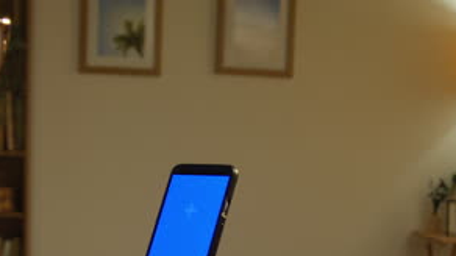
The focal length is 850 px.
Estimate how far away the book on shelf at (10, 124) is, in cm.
378.9
